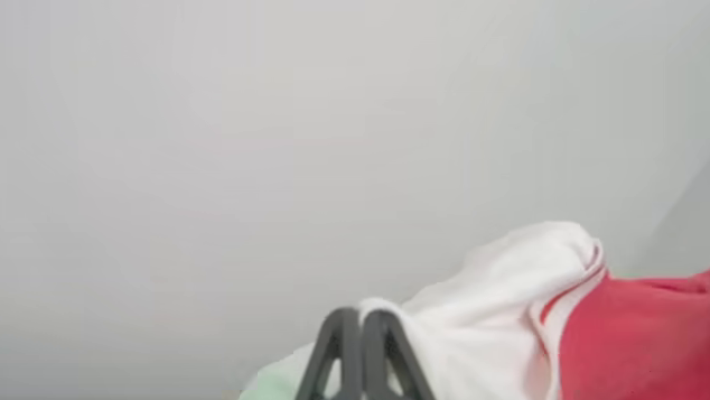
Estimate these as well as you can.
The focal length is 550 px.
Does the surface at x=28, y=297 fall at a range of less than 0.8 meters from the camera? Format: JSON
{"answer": true}
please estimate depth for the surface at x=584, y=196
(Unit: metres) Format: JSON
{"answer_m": 0.59}
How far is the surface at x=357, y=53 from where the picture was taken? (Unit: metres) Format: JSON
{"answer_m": 0.42}
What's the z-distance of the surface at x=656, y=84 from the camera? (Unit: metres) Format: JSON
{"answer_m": 0.55}
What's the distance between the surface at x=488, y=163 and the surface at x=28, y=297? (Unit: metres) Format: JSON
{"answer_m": 0.40}
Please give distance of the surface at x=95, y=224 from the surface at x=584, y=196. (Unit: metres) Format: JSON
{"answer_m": 0.47}
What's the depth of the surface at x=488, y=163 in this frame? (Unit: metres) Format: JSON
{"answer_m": 0.52}
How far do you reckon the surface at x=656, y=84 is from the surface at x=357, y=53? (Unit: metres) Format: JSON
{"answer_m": 0.32}
